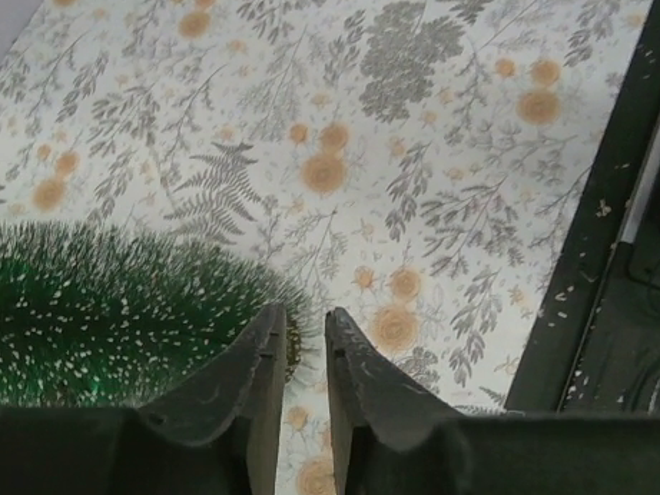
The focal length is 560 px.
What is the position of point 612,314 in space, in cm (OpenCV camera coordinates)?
(23.8, 5.6, 47.8)

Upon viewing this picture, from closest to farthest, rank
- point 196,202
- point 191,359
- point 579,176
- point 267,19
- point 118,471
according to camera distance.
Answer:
point 118,471 → point 191,359 → point 579,176 → point 196,202 → point 267,19

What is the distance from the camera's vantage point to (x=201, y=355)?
0.990ft

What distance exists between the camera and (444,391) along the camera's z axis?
481 millimetres

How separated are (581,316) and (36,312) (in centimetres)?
42.9

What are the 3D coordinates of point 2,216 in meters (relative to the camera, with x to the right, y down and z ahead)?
(-0.373, -0.035, 0.617)

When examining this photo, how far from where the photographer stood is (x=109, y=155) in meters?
0.620

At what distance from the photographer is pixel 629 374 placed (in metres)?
0.461

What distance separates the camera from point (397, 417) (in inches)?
2.92

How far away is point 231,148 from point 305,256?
152mm

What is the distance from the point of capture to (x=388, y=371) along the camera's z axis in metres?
0.096

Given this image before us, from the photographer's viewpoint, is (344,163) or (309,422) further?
(344,163)

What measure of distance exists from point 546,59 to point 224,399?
58.0 centimetres

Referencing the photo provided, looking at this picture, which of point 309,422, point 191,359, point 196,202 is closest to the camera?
point 191,359

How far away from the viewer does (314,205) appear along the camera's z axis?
0.557 meters

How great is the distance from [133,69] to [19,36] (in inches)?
7.43

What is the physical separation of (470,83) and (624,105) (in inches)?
5.91

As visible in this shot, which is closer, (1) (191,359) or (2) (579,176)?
(1) (191,359)

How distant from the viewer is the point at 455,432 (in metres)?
0.034

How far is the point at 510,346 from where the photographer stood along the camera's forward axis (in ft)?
1.588

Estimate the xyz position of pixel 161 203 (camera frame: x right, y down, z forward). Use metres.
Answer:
(-0.180, -0.047, 0.588)

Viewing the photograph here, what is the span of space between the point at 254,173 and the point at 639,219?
1.201 ft

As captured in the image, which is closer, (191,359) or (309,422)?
(191,359)
